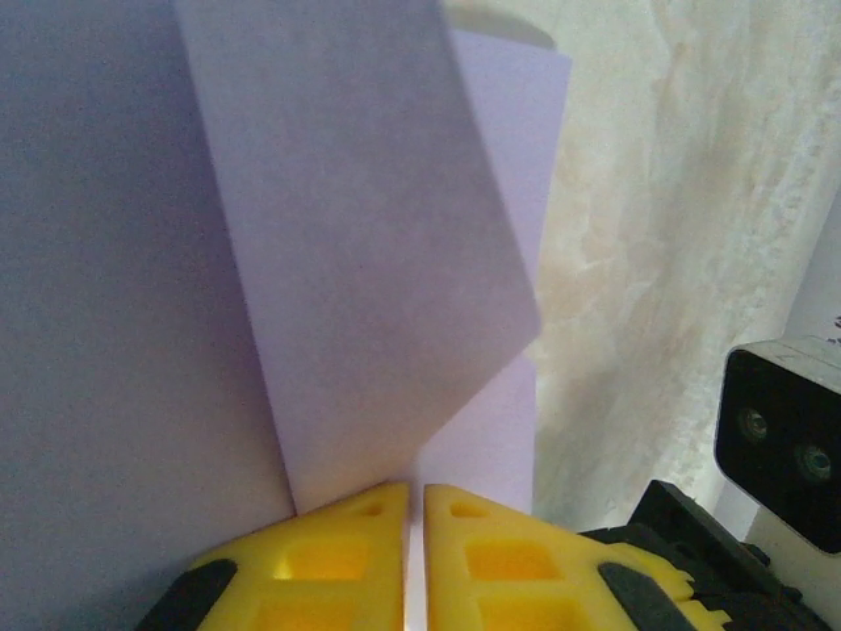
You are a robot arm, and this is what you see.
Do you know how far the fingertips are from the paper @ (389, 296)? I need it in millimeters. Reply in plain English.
Right now, the paper @ (389, 296) is 41 mm from the gripper tips.
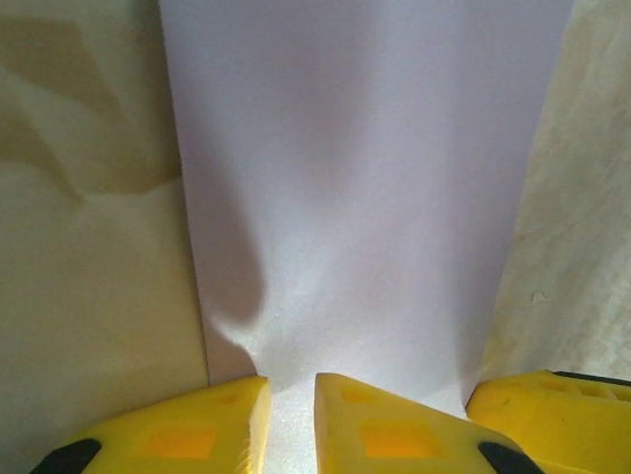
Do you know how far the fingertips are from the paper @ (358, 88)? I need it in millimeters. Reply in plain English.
Right now, the paper @ (358, 88) is 61 mm from the gripper tips.
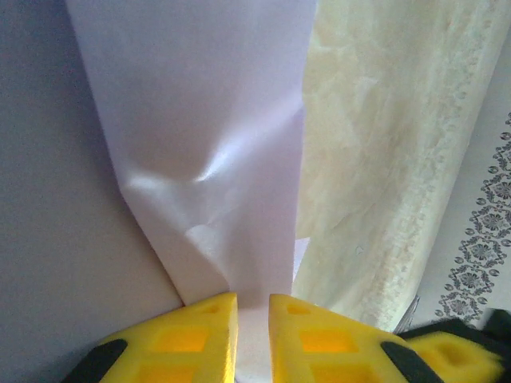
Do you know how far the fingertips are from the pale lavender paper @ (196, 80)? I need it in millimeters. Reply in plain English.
Right now, the pale lavender paper @ (196, 80) is 66 mm from the gripper tips.
